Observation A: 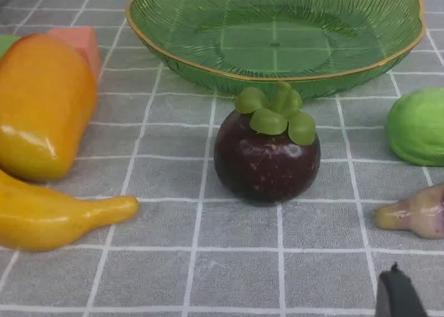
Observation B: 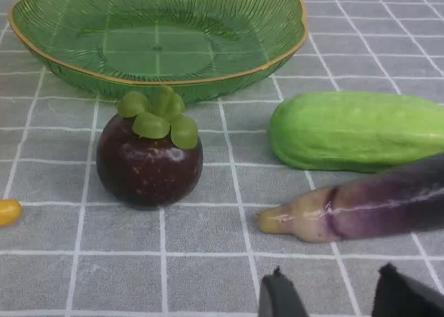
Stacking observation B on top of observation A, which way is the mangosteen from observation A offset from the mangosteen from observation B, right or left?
Right.
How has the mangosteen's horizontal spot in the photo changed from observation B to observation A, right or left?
Right.
